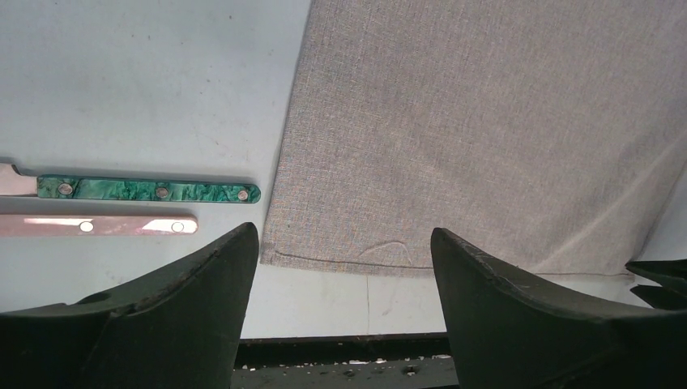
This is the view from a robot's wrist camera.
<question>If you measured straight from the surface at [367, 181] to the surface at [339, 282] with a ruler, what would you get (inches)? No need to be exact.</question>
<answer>3 in.</answer>
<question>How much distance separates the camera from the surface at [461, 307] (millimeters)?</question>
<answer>112 mm.</answer>
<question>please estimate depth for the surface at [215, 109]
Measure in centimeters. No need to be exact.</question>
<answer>21 cm.</answer>
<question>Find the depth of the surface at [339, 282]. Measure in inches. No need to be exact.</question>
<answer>11 in.</answer>
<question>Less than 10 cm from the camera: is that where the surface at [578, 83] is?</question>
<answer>No.</answer>
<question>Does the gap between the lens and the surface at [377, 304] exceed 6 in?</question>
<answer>Yes.</answer>
